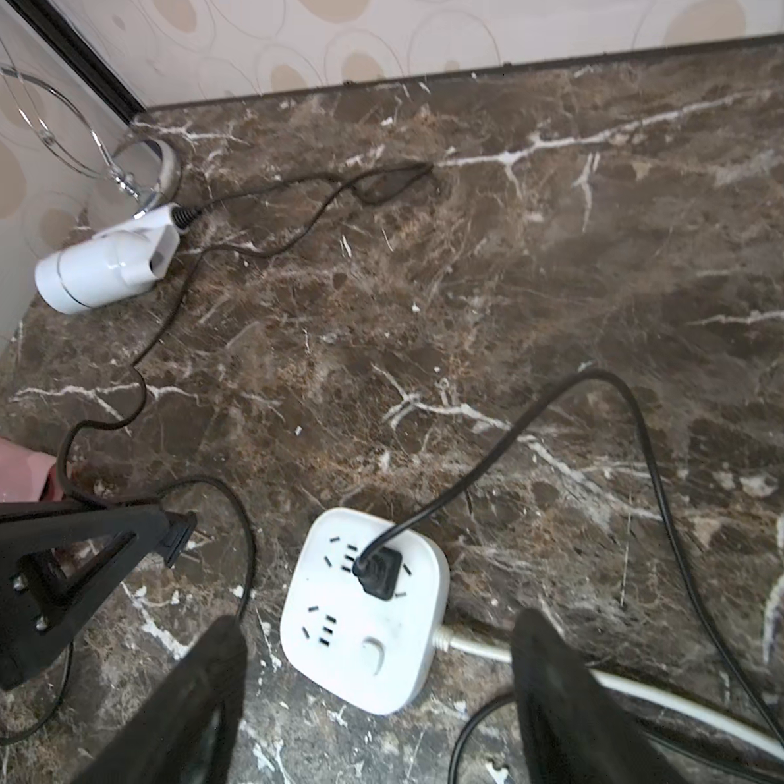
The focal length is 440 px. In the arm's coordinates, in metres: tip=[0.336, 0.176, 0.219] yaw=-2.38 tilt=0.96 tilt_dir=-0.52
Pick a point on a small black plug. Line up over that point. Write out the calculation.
Small black plug: at (379, 571)
Going straight down, the gripper lands at: (503, 621)
Error right in the picture ≈ -0.066 m
Error up in the picture ≈ 0.024 m
Picture right, in the arm's axes = (cos(yaw), sin(yaw)) = (cos(-2.38), sin(-2.38)) = (-0.724, -0.690)
Picture up, in the arm's axes = (-sin(yaw), cos(yaw)) = (0.690, -0.724)
Move = error right · picture right + error up · picture up = -0.066 · (-0.724, -0.690) + 0.024 · (0.690, -0.724) = (0.064, 0.028) m
New position = tip + move = (0.336, 0.176) + (0.064, 0.028) = (0.400, 0.204) m
Length of the move = √(0.064² + 0.028²) = 0.070 m
Lined up before the move (within 0.02 m)? 0.070 ≥ 0.02, so no
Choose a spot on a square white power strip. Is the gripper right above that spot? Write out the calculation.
Square white power strip: at (358, 640)
Going straight down, the gripper lands at: (503, 621)
Error right in the picture ≈ -0.082 m
Error up in the picture ≈ -0.011 m
Picture right, in the arm's axes = (cos(yaw), sin(yaw)) = (cos(-2.38), sin(-2.38)) = (-0.724, -0.690)
Picture up, in the arm's axes = (-sin(yaw), cos(yaw)) = (0.690, -0.724)
Move = error right · picture right + error up · picture up = -0.082 · (-0.724, -0.690) + (-0.011) · (0.690, -0.724) = (0.052, 0.065) m
New position = tip + move = (0.336, 0.176) + (0.052, 0.065) = (0.388, 0.241) m
Length of the move = √(0.052² + 0.065²) = 0.083 m
Lined up (within 0.02 m)? 0.083 ≥ 0.02, so no
